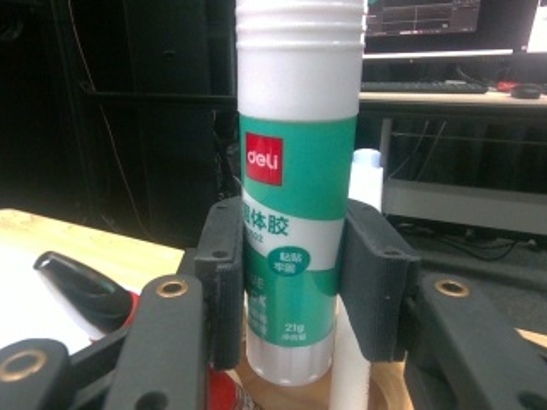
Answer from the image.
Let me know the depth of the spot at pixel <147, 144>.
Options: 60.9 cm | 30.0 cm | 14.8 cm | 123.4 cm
123.4 cm
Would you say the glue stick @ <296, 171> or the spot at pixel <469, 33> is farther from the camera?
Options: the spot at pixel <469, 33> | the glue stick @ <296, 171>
the spot at pixel <469, 33>
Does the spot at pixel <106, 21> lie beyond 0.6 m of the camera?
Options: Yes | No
Yes
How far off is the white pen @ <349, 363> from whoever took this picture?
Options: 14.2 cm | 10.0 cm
10.0 cm
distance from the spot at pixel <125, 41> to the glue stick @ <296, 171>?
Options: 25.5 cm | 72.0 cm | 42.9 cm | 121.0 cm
121.0 cm
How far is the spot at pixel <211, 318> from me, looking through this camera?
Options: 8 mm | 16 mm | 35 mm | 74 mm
74 mm
